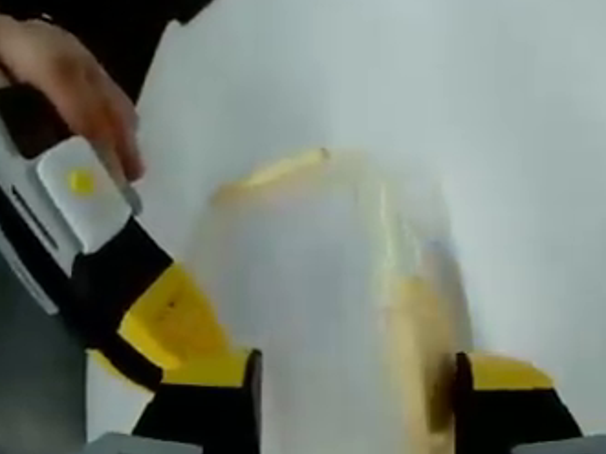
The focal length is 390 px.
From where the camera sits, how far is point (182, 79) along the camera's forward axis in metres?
0.434

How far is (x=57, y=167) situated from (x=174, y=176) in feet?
0.890

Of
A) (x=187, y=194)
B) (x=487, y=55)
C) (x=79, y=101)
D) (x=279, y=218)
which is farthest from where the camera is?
(x=187, y=194)

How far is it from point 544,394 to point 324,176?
191 millimetres

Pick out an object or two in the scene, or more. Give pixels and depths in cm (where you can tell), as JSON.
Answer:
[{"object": "container", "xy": [317, 324], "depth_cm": 21.0}, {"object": "yellow latch", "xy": [420, 324]}]

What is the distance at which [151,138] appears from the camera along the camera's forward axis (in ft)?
1.376

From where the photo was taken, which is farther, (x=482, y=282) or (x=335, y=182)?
(x=335, y=182)

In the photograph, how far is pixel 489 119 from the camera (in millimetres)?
189

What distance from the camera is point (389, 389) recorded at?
174mm

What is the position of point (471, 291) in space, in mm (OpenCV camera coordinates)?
(77, 32, 167)

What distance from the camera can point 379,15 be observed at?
273mm

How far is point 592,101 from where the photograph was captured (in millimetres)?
155

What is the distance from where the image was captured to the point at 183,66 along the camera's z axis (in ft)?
1.475

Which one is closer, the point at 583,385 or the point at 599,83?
the point at 583,385

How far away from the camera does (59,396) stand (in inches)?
12.11

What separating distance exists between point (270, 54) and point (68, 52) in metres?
0.258

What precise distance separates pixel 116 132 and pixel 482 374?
0.459 feet

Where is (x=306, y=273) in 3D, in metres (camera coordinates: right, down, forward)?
(0.002, 0.027, 0.226)
